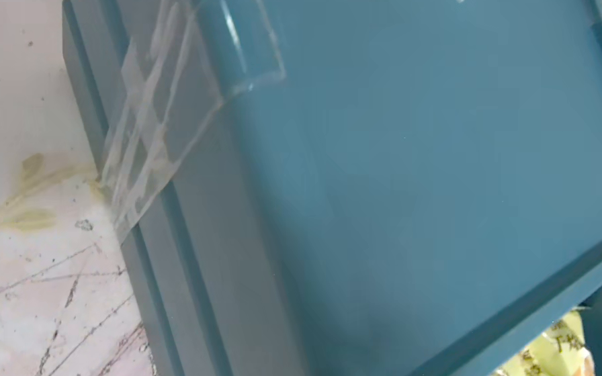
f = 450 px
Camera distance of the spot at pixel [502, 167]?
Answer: approximately 5.7 in
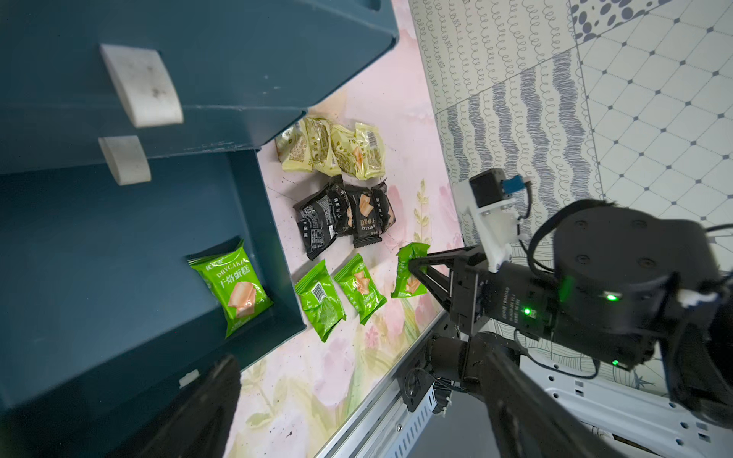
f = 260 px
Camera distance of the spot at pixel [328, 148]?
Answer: approximately 13.1 in
